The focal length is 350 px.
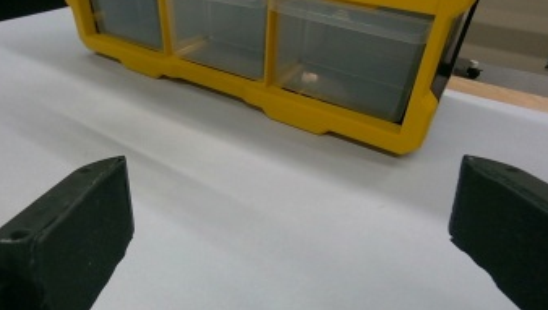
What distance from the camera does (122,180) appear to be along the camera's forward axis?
0.086 metres

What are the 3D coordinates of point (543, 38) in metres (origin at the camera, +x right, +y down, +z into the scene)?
(0.875, -0.380, 1.163)

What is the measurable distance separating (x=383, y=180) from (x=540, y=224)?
0.183 meters

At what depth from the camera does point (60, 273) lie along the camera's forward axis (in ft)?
0.205

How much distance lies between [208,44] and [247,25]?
5.2cm

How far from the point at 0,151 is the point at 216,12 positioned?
20.5 centimetres

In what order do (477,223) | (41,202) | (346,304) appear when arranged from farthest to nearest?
(346,304) > (477,223) > (41,202)

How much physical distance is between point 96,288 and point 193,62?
0.302m

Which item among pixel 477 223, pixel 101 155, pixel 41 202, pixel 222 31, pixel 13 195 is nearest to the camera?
pixel 41 202

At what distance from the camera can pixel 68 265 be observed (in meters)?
0.065

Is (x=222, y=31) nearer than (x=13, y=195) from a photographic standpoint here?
No

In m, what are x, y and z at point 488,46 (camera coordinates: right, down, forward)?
(0.754, -0.382, 1.252)

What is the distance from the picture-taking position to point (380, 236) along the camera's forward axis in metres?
0.213

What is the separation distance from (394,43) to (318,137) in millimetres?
93

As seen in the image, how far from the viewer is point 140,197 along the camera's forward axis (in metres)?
0.227

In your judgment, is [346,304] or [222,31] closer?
[346,304]

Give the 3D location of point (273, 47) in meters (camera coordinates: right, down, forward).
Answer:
(-0.001, -0.089, 0.291)

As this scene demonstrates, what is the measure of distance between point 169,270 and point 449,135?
0.826 ft

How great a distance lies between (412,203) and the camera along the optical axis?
23.6 centimetres

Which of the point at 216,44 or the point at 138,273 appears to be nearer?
the point at 138,273

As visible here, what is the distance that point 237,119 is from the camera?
310 millimetres

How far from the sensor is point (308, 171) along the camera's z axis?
0.844ft

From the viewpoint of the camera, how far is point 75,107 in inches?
12.33
